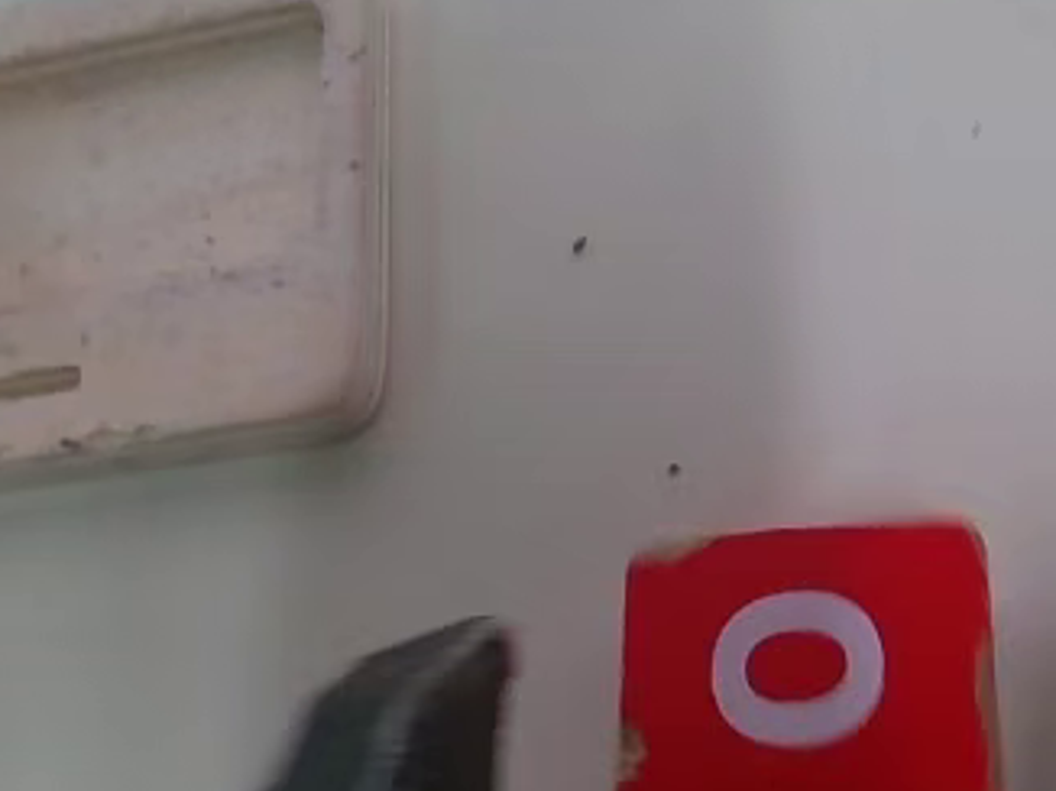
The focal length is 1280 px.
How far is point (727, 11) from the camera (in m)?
0.138
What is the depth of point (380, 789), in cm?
7.3
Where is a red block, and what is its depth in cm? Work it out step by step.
Pixel: (808, 669)
Opposite edges: (623, 728), (992, 710)
Size in pixels = √((992 − 623)² + (728 − 710)²) = 369 px
Actual size ≈ 2.9 cm
Distance from the camera = focal length × actual size ÷ size in pixels = 1280 × 2.9 ÷ 369 = 10.1 cm
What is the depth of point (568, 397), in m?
0.128
